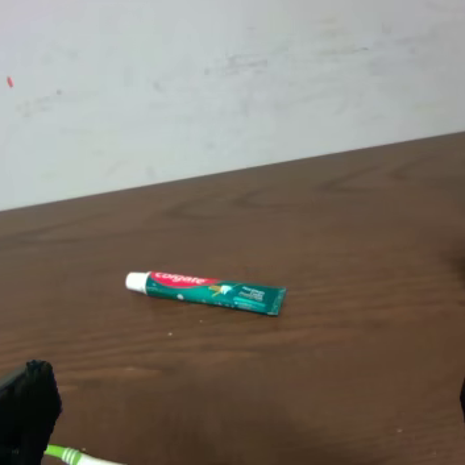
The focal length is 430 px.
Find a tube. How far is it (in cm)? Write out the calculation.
Location: (250, 298)
Edge pixels: (125, 282), (281, 302)
Span in pixels = sqrt((281 - 125)**2 + (302 - 282)**2) = 157 px
Actual span ~ 14.6 cm
Distance from the camera = focal length * actual span / span in pixels = 430 * 14.6 / 157 = 40.0 cm
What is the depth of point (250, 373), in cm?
31.3
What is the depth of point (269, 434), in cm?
27.0
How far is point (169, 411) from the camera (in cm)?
29.3
